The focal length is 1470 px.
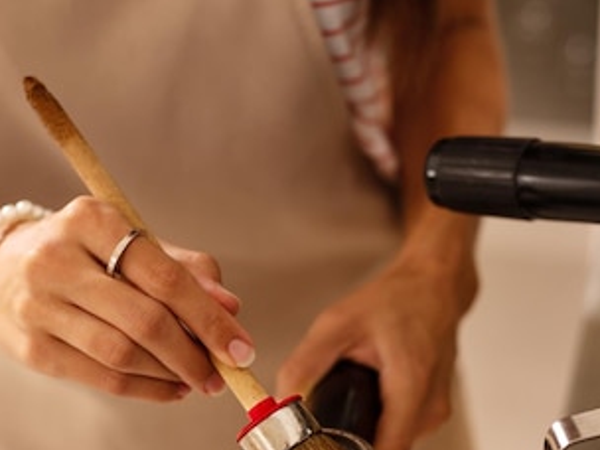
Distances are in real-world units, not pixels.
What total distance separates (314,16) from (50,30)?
0.56ft

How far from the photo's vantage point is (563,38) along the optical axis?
2.24 meters

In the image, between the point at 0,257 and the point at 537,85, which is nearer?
the point at 0,257

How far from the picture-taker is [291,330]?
3.55 feet

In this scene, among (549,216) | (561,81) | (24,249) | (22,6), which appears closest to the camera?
(549,216)

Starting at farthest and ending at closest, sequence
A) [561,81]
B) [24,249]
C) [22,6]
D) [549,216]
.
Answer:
[561,81], [22,6], [24,249], [549,216]

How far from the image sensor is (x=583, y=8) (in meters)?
2.21

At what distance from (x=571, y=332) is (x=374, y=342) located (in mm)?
1604

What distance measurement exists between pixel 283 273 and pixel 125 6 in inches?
9.1

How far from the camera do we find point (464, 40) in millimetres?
1140

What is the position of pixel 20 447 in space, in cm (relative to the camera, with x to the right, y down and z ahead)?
(-21, 17, 110)

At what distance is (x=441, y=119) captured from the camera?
3.57 ft

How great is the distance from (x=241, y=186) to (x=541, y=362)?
147cm

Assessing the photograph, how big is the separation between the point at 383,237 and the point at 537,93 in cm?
122

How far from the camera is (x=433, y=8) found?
3.35 ft

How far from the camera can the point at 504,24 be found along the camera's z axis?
226 cm

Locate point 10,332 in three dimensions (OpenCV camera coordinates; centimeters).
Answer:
(-15, 6, 78)

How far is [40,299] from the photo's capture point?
753mm

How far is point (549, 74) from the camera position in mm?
2266

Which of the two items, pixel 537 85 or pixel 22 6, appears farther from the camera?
pixel 537 85

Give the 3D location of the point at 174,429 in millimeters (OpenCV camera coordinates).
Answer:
(-92, 149, 1073)

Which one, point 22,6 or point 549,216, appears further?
point 22,6

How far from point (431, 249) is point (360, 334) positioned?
0.38ft
